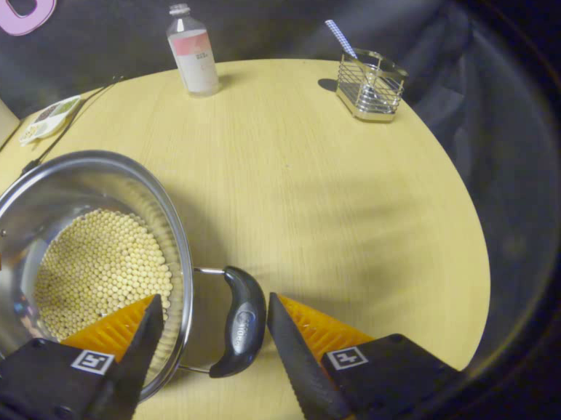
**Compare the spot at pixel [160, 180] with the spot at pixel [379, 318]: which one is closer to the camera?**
the spot at pixel [379, 318]

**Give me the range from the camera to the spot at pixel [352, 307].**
~19.1 cm

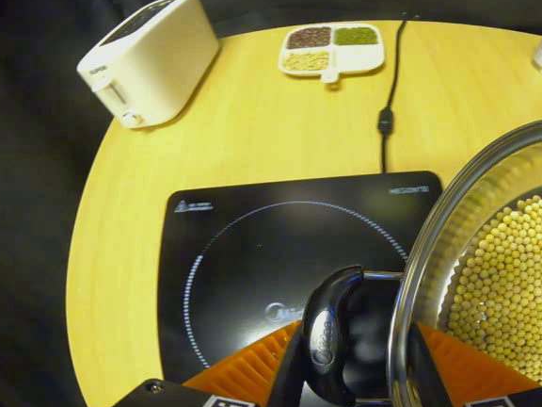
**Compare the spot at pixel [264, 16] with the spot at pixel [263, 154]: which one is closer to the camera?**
the spot at pixel [263, 154]

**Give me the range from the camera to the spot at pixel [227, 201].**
~27.9 cm

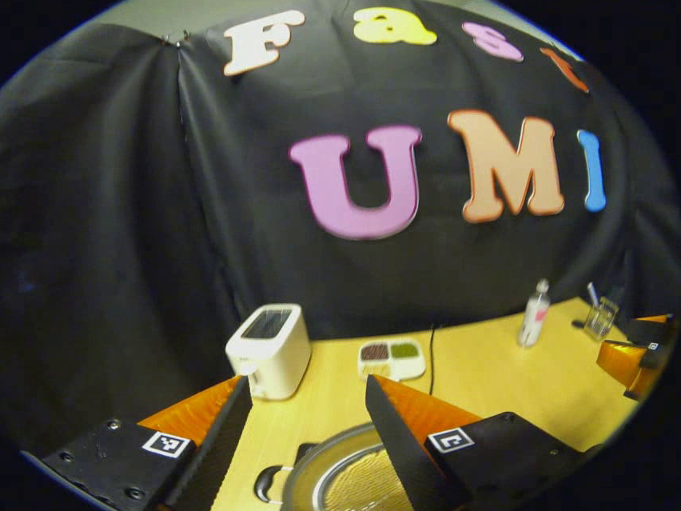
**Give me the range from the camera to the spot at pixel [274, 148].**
~58.7 cm

